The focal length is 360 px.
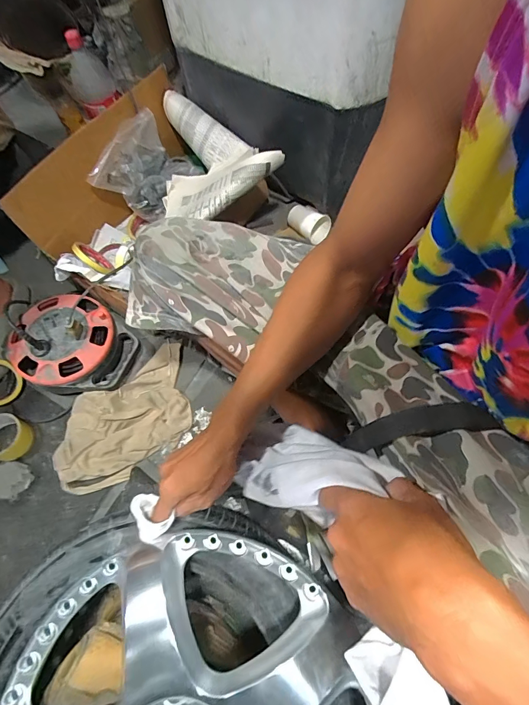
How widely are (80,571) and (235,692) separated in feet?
0.894

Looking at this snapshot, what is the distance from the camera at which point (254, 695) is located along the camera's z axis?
0.358 m

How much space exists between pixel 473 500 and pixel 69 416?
2.437 feet

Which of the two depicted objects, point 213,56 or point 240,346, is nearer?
point 240,346

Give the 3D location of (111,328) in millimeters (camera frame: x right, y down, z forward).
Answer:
(-316, -49, 743)

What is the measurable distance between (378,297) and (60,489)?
2.261 ft

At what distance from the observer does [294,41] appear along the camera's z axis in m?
0.556

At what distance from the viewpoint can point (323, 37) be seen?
0.559 m

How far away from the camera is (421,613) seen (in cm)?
18.1

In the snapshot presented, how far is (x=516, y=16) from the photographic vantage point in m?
0.152

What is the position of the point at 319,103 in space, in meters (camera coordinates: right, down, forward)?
(0.095, -0.427, 0.617)

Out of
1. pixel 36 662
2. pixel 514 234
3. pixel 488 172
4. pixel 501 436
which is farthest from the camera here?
pixel 36 662

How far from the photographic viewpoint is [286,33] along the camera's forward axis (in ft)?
1.798

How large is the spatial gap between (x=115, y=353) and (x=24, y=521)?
35.8 centimetres

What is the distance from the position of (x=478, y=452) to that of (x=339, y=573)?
0.487ft

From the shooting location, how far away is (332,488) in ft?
0.949

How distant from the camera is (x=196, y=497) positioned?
1.335ft

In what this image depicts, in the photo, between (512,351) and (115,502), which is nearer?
(512,351)

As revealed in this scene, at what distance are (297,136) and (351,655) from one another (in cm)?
78.2

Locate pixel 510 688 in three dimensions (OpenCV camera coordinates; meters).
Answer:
(0.105, 0.144, 0.154)

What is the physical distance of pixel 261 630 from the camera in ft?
1.638

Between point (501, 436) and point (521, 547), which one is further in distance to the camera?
point (501, 436)

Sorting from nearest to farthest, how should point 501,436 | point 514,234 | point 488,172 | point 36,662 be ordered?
point 488,172, point 514,234, point 501,436, point 36,662
